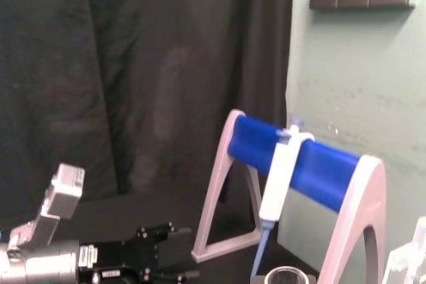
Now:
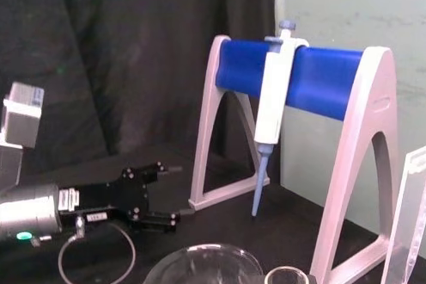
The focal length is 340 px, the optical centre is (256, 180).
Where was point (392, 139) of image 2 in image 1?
[380, 231]
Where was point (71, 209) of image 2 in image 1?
[90, 266]
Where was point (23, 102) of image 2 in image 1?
[68, 184]
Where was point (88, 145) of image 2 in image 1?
[101, 184]
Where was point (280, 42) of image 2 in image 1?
[289, 136]
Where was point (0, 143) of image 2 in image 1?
[42, 214]
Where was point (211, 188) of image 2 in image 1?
[214, 241]
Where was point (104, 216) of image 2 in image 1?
[117, 273]
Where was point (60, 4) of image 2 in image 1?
[93, 60]
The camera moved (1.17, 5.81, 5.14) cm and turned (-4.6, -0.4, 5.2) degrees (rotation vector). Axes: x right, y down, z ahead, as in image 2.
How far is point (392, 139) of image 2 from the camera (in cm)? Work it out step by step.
Match in image 1: (380, 231)
Lens distortion: small
Corrected for the turn = (380, 231) rotated by (4.6, 0.4, -5.2) degrees = (385, 192)
Shift in y = 192 − 139 = 53 px
Pixels from centre = 192 − 180 = 12 px
Depth = (focal length × move down − pixels from centre × move ahead) / shift = (340 × 5.81 − 12 × 5.14) / 53 = (1975.4 − 61.68) / 53 = 1913.72 / 53 = 36.1 cm
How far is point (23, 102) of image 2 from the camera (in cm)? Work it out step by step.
Match in image 1: (68, 184)
Lens distortion: small
Corrected for the turn = (68, 184) rotated by (4.6, 0.4, -5.2) degrees = (71, 174)
Shift in y = 174 − 102 = 72 px
Pixels from centre = 174 − 180 = -6 px
Depth = (focal length × move down − pixels from centre × move ahead) / shift = (340 × 5.81 − (-6) × 5.14) / 72 = (1975.4 − (-30.84)) / 72 = 2006.24 / 72 = 27.9 cm
